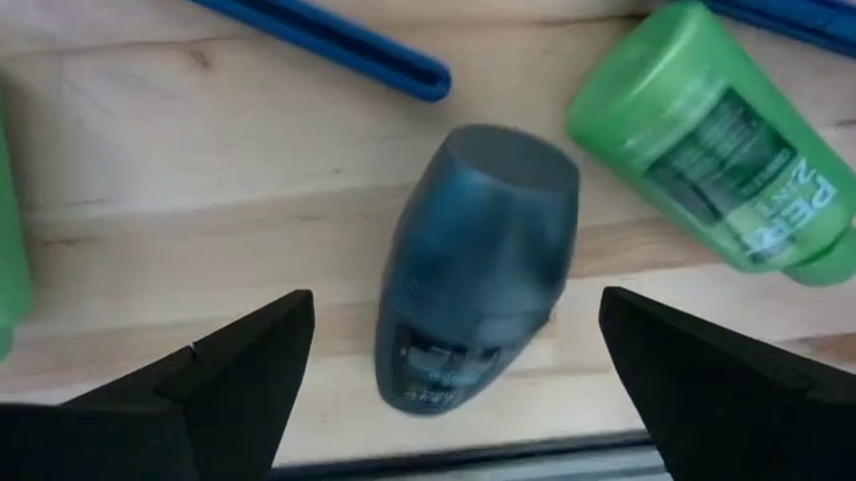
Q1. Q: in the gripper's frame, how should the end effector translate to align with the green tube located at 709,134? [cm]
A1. 5 cm right; 4 cm up

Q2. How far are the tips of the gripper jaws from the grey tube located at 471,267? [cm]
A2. Approximately 2 cm

